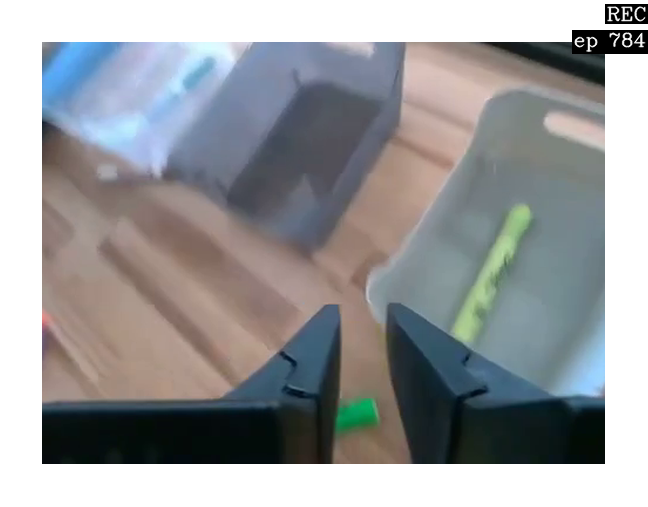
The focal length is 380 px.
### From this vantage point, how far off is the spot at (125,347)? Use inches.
14.4 inches

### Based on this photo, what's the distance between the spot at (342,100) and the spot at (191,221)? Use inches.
7.9 inches

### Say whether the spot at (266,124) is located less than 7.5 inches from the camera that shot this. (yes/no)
no

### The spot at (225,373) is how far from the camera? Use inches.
13.1 inches

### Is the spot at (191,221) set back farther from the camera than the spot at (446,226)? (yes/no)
yes

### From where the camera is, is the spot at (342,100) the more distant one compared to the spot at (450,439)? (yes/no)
yes

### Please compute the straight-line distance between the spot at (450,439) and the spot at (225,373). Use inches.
11.8 inches

